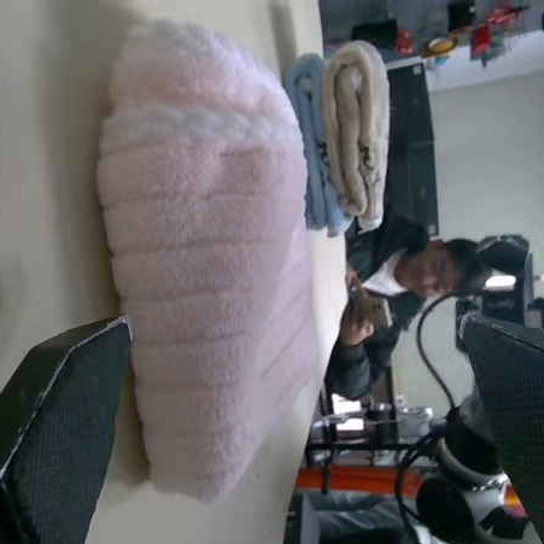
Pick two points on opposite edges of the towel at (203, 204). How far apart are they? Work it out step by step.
Real size ≈ 13.2 cm
Opposite edges: (192, 26), (222, 496)
Size in the image = √((222 - 192)² + (496 - 26)²) = 471 px
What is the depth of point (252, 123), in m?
0.134
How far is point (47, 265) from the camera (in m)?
0.105
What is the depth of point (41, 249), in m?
0.104
